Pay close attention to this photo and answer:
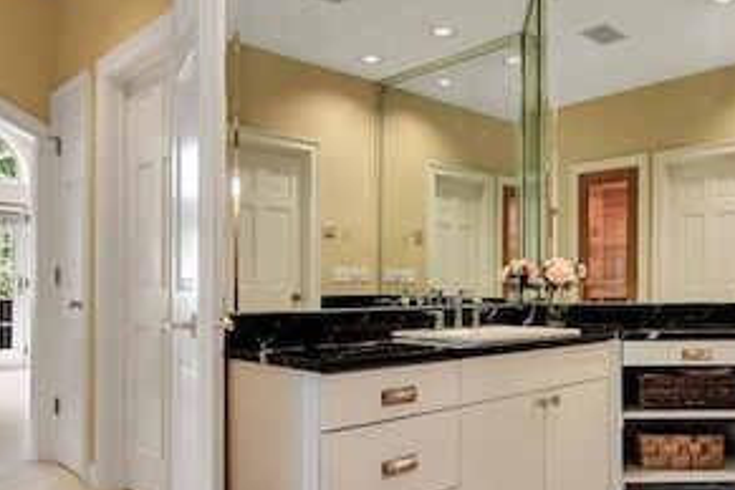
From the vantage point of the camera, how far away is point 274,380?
192 cm

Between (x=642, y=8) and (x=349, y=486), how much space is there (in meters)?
2.73

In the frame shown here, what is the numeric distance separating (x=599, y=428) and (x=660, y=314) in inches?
32.7

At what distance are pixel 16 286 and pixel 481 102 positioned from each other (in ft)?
24.7

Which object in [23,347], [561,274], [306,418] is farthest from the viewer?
[23,347]

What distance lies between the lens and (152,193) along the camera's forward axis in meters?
3.34

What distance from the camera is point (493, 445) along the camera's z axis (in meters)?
2.09

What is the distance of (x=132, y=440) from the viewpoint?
11.3 ft

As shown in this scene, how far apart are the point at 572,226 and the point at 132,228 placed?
2.15 m

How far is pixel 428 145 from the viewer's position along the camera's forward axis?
9.36ft

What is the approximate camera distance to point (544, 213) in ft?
10.5

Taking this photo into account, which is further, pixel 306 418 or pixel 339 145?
pixel 339 145

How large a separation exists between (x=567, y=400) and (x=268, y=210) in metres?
1.26

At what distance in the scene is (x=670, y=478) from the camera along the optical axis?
254 centimetres

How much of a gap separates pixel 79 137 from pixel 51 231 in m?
0.60

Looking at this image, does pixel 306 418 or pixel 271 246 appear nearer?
pixel 306 418

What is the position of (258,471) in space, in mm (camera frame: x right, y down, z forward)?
(-294, 661, 1979)

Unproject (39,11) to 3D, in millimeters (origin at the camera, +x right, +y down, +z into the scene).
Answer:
(-1857, -1357, 4353)

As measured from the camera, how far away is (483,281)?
2978 mm

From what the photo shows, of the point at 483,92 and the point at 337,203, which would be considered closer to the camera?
the point at 337,203

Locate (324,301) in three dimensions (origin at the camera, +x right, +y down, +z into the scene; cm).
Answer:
(-13, 21, 241)

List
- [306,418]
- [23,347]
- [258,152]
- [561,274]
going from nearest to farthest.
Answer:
1. [306,418]
2. [258,152]
3. [561,274]
4. [23,347]

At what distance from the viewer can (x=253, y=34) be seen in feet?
7.50
